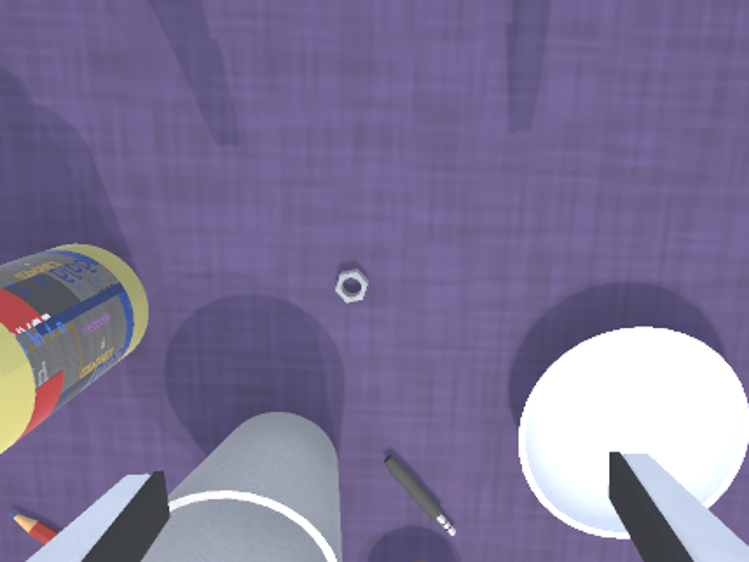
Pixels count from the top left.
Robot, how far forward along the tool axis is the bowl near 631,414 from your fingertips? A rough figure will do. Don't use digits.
fourteen centimetres
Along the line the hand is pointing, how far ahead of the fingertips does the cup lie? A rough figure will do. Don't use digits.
eleven centimetres
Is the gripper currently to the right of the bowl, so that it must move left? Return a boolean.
false
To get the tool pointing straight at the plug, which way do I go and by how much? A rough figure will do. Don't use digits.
right: one centimetre, then down: eight centimetres
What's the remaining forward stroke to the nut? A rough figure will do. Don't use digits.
thirteen centimetres
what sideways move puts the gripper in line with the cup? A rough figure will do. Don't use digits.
left: seven centimetres
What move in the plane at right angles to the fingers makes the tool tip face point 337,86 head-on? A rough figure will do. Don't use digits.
left: three centimetres, then up: ten centimetres
